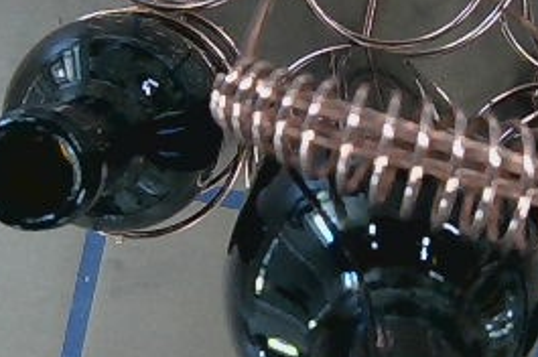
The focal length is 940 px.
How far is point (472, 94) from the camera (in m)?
0.466
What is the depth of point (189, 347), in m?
0.488
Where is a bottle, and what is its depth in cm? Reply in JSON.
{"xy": [106, 136], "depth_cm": 22.8}
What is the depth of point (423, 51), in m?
0.444
